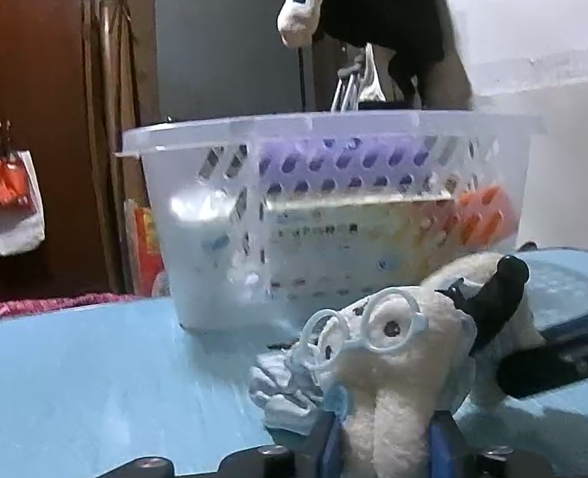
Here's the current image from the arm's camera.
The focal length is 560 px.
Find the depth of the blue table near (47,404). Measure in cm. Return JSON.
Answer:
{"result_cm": 25}
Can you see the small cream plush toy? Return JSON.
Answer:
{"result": true}
